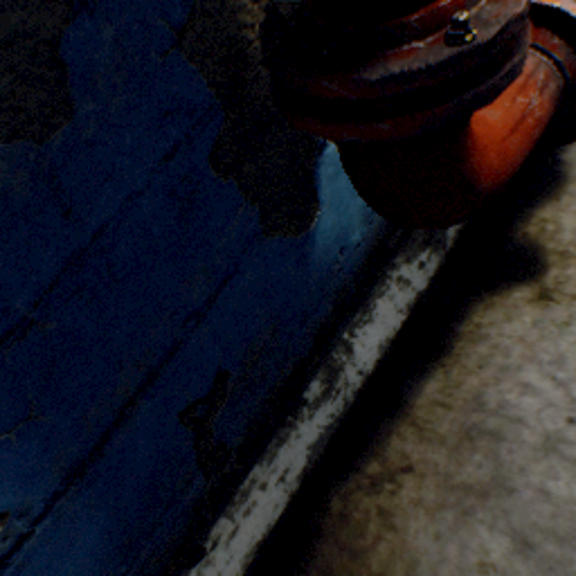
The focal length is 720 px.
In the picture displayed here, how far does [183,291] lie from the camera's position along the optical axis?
1241 mm

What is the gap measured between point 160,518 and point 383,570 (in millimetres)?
502

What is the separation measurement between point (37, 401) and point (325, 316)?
0.88 m

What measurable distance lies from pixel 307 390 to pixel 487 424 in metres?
0.41

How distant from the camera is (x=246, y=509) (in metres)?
1.58

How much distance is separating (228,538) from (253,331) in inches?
18.4

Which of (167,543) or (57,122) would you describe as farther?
(167,543)

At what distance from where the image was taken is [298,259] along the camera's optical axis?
1.57 m

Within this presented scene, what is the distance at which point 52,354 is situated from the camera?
1004 millimetres

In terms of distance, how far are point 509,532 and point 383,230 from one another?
30.2 inches

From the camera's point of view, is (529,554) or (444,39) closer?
(444,39)

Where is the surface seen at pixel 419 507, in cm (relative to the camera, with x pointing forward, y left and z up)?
(163, -28, -49)

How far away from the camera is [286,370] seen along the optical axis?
1.66m

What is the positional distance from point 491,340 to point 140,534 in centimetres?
102

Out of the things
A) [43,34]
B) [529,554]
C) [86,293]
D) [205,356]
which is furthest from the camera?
[529,554]

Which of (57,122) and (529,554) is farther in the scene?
(529,554)

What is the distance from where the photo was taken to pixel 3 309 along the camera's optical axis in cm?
90

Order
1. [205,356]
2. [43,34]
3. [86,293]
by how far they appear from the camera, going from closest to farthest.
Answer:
[43,34]
[86,293]
[205,356]

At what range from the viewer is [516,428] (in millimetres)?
1725

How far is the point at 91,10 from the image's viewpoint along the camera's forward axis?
91cm

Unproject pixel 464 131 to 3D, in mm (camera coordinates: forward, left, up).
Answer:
(1284, -276, 251)

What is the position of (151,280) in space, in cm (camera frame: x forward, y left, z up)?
(116, 23, 1)

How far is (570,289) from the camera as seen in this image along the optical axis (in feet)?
6.45
